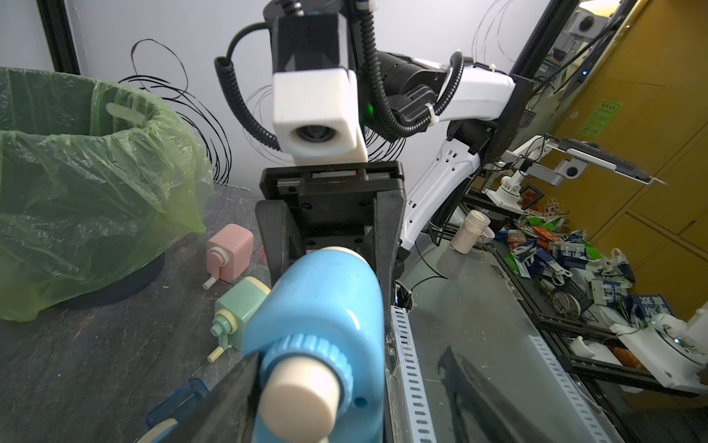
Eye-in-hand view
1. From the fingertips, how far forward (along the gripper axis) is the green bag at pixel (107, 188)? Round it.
7 inches.
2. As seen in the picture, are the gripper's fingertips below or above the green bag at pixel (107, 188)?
Below.
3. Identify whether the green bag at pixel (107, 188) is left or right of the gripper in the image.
Left.
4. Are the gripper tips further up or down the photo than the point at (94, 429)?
Up.
